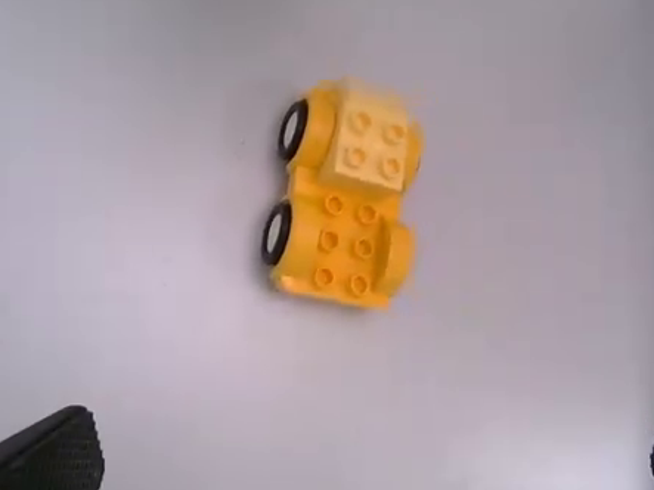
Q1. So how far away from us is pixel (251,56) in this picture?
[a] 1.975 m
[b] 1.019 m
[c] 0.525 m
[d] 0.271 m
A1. d

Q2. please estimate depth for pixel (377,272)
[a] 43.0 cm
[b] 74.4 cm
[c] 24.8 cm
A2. c

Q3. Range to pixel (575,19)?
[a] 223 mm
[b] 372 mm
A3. b

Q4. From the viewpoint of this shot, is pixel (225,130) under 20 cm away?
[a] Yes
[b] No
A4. b

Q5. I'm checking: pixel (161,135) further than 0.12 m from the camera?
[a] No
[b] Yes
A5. b

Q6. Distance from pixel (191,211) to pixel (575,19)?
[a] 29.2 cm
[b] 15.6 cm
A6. a

